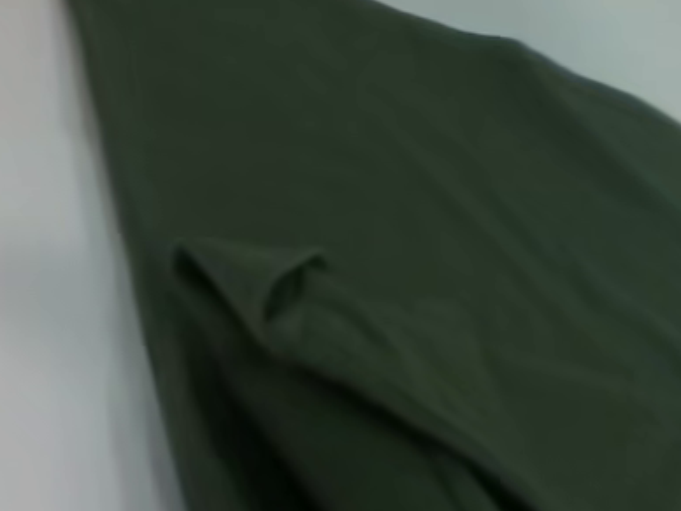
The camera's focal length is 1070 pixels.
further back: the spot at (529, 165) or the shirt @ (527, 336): the spot at (529, 165)
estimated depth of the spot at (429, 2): 54.2 centimeters
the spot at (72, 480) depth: 21.9 centimeters
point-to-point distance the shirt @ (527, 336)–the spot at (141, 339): 14.6 centimeters
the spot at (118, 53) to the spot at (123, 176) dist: 6.4 centimeters
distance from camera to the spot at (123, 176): 30.4 centimeters
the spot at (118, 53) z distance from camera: 35.1 centimeters
